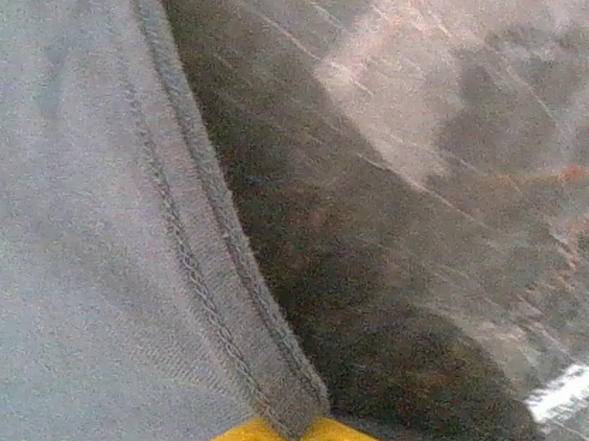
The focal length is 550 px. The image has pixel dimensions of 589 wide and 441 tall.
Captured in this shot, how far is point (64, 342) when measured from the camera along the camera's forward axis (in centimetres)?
16.4

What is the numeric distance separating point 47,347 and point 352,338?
9.3 centimetres

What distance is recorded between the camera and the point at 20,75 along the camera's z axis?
15.2 centimetres

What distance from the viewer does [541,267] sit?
4.82 inches

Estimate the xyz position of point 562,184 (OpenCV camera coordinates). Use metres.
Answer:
(0.057, -0.008, 0.117)

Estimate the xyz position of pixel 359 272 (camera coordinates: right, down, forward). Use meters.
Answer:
(0.016, 0.013, 0.139)

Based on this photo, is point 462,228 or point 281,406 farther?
point 462,228

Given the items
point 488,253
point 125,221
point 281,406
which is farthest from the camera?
point 125,221

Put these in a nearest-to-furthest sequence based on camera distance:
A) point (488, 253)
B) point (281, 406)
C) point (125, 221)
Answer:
1. point (281, 406)
2. point (488, 253)
3. point (125, 221)

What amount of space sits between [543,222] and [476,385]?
4.4 centimetres

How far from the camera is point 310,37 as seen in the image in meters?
0.130

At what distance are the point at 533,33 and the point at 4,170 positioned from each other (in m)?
0.142

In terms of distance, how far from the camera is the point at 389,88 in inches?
4.97

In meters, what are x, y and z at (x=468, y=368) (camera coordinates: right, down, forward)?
(0.043, 0.036, 0.134)

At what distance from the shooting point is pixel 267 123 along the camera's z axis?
139 mm

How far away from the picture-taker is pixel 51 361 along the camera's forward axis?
16.7cm

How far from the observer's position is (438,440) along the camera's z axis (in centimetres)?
14.1

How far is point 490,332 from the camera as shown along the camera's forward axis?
0.130 meters

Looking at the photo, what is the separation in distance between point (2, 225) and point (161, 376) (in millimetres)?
65

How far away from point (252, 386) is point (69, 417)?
112 mm

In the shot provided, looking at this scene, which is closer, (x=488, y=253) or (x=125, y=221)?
(x=488, y=253)

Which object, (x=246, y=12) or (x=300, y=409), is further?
(x=246, y=12)

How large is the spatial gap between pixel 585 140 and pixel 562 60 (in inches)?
0.67
